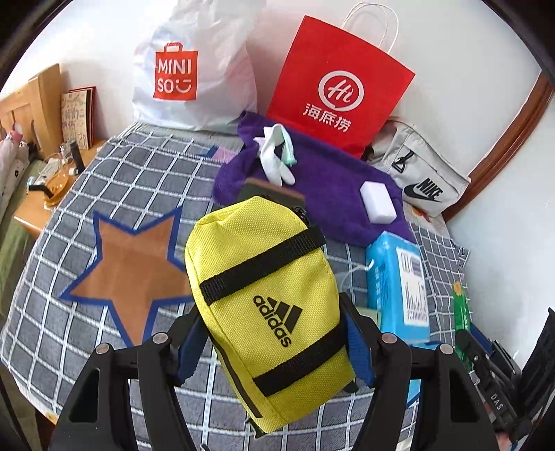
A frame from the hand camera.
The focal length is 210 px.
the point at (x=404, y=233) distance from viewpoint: 0.351 metres.
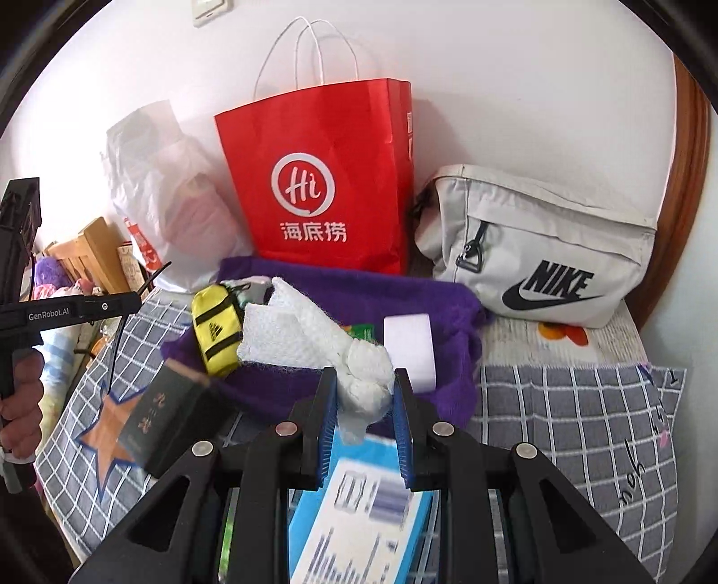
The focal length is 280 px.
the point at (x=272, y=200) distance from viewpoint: 0.333 metres.
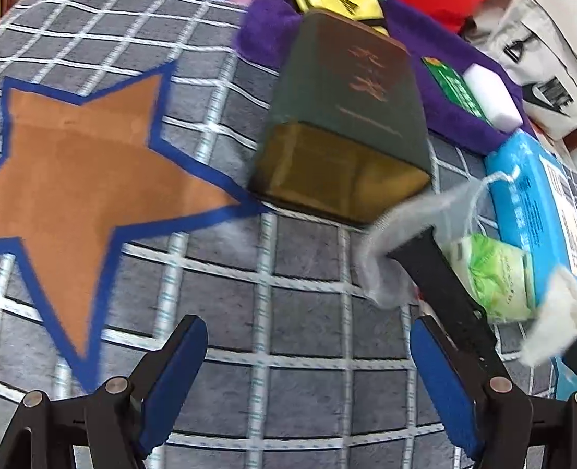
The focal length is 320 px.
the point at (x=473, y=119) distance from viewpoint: 0.232 metres.
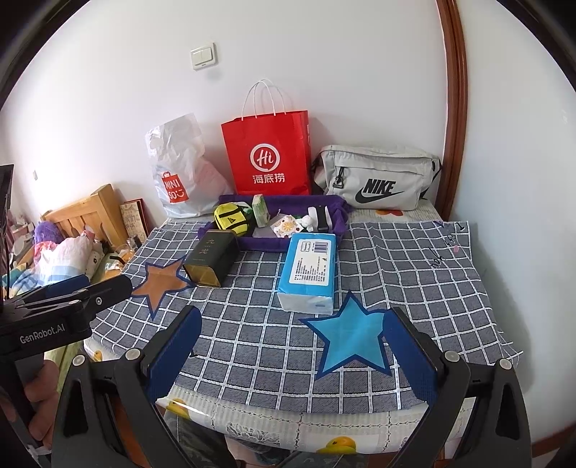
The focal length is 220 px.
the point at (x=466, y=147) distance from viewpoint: 0.503 metres.
